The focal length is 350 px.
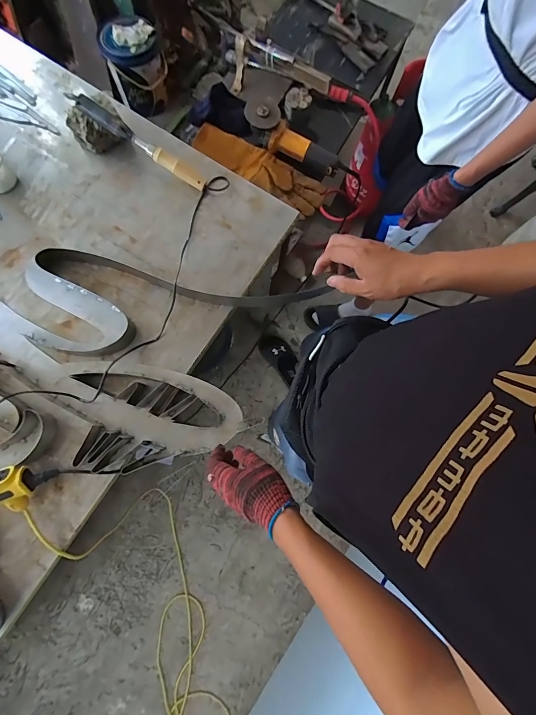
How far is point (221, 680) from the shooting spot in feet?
4.16

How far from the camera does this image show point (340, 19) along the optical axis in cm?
106.3

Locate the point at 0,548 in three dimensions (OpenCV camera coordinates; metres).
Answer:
(-0.504, 0.360, 0.665)

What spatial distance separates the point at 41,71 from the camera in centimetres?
83.6

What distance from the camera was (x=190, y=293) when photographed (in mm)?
730

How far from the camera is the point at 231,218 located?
792mm

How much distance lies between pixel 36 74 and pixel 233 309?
73.9 centimetres

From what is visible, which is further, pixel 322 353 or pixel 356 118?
pixel 356 118

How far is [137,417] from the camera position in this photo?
2.351 feet

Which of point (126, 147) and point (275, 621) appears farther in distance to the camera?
point (275, 621)

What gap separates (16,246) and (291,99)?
82.4 cm

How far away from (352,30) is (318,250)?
722mm

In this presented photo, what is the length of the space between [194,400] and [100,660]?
1238 millimetres

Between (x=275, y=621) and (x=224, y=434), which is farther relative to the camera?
(x=275, y=621)

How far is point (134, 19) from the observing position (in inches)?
52.52

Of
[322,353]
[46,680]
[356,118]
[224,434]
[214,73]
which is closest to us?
[322,353]

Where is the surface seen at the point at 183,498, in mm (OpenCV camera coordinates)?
(-331, 551, 1383)

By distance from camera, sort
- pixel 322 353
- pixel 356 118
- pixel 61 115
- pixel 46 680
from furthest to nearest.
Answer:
1. pixel 46 680
2. pixel 356 118
3. pixel 61 115
4. pixel 322 353

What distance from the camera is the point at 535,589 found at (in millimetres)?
165

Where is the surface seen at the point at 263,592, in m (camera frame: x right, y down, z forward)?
(-0.016, 0.882, 1.326)

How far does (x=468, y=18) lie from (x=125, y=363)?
953mm

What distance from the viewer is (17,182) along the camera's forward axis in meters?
0.79

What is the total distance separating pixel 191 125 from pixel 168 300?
610mm
